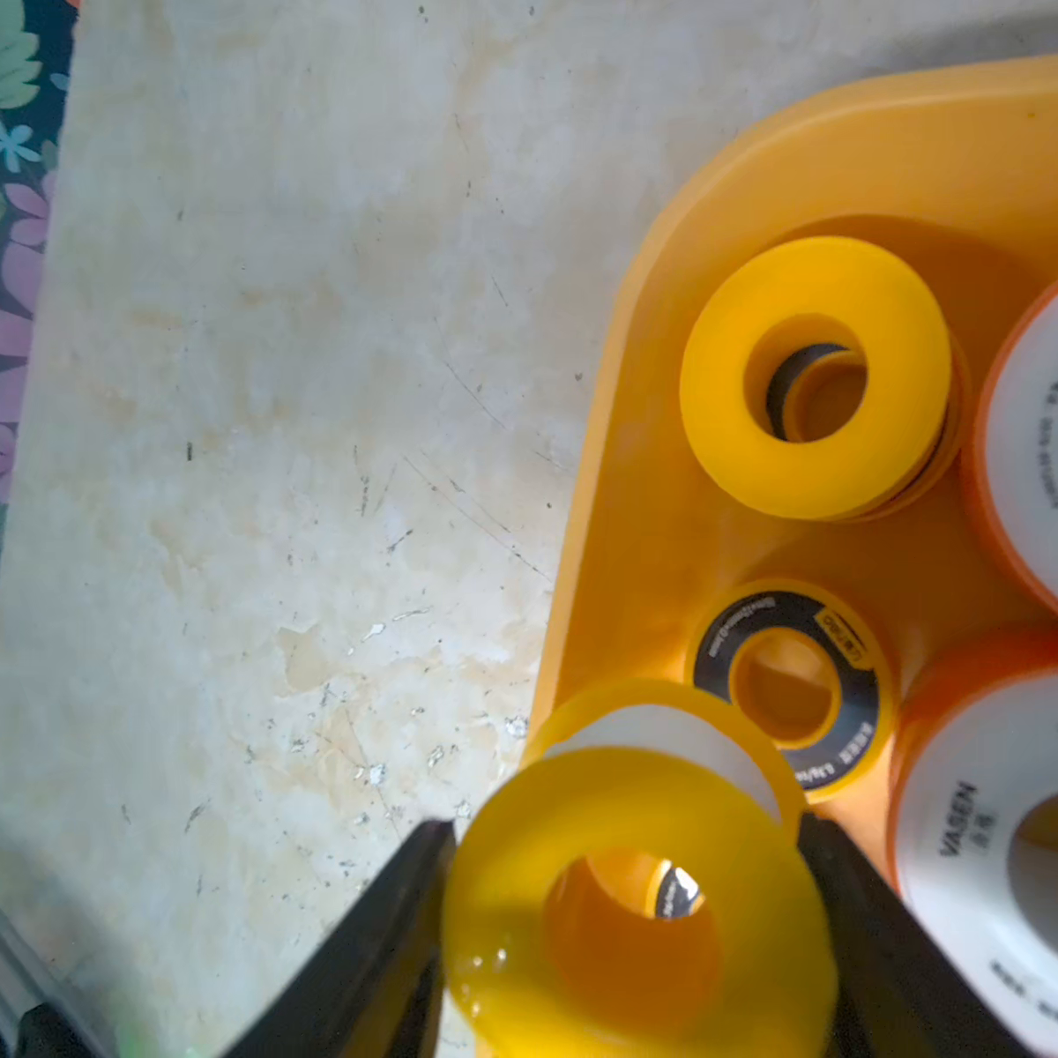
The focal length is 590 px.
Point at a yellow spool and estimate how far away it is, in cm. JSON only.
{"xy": [822, 292], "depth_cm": 12.9}
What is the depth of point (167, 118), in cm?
34.6
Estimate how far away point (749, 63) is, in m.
0.188
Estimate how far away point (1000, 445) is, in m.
0.109
